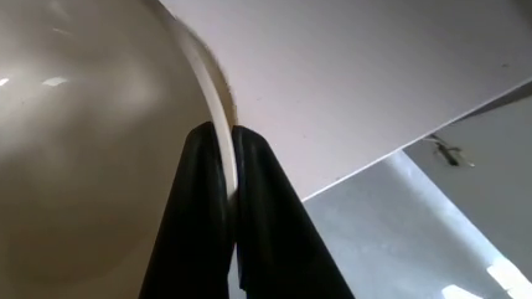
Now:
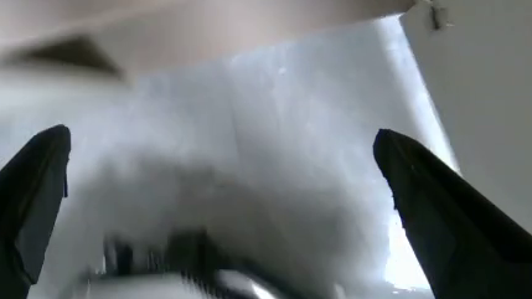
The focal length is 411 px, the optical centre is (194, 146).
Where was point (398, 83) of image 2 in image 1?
[437, 209]
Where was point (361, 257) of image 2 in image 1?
out of view
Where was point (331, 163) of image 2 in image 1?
out of view
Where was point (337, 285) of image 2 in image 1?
out of view
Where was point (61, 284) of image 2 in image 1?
out of view
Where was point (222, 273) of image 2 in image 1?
out of view
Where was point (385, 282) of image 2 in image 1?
out of view
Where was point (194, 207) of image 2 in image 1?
out of view
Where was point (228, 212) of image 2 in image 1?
out of view
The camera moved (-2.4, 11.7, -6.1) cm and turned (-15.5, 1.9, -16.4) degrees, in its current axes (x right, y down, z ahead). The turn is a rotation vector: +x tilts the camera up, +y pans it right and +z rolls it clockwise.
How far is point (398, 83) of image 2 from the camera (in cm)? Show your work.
Same point in image 1: (437, 209)
Lens distortion: small
Without the rotation = (437, 209) rotated by (15.5, -1.9, 16.4) degrees = (402, 160)
Disparity in y = 160 - 83 = 77 px
Pixels from centre = 160 - 146 = 14 px
Depth = (focal length * move down - pixels from centre * move ahead) / disparity = (411 * 11.7 - 14 * (-6.1)) / 77 = (4808.7 - (-85.4)) / 77 = 4894.1 / 77 = 63.6 cm
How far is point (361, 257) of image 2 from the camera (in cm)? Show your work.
Same point in image 1: out of view, so can't triangulate
Depth by eye: about 67.6 cm
